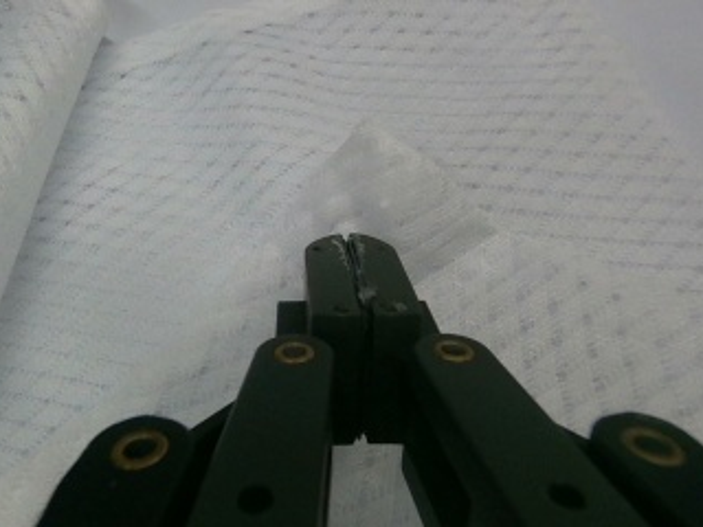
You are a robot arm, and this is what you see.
- sensor-to-point <187, 53> distance: 151 millimetres.
- point <341, 113> depth estimate: 138 millimetres.
- measured distance point <179, 299> to point <341, 113>: 70 millimetres.
- point <5, 369> depth estimate: 114 millimetres.
